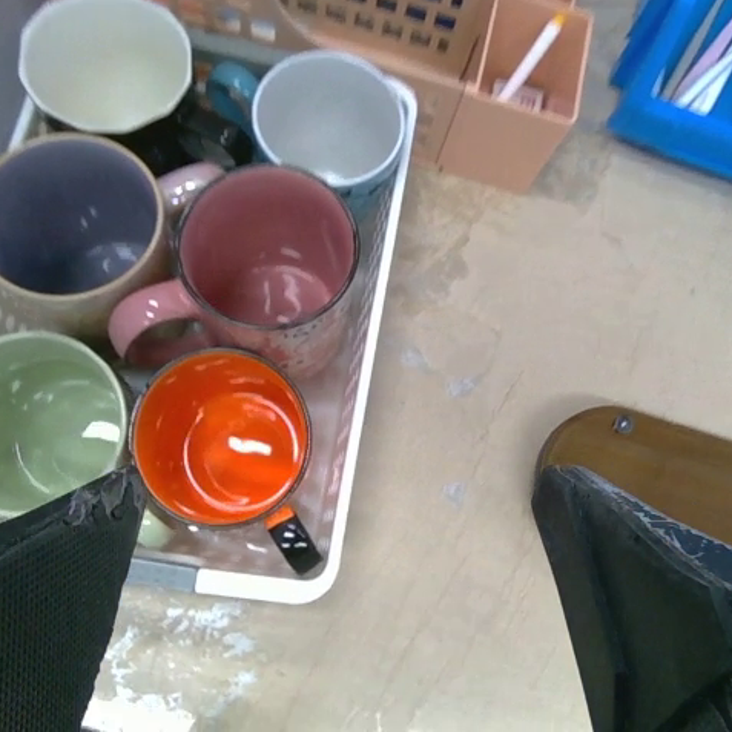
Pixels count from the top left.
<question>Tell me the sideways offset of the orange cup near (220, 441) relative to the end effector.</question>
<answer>Left by 9.1 cm.</answer>
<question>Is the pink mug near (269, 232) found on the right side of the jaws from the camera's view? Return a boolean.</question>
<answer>False</answer>
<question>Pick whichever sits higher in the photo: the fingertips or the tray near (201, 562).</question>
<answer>The fingertips.</answer>
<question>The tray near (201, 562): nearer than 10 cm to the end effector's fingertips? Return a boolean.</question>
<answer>False</answer>
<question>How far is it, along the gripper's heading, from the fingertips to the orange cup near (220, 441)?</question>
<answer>Around 14.6 cm.</answer>
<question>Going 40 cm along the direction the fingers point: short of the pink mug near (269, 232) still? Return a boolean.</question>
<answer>False</answer>
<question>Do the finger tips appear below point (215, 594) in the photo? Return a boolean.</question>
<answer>False.</answer>
